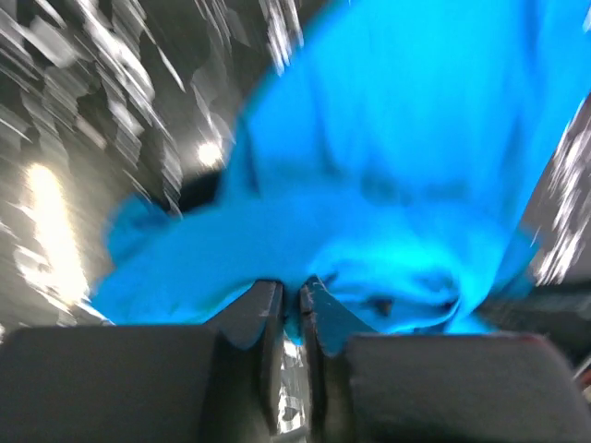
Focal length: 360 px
The side offset from the fingertips to the blue cloth at (389,161) works out to seven centimetres right.
The axial distance from the jaws to the blue cloth at (389,161) is fourteen centimetres.
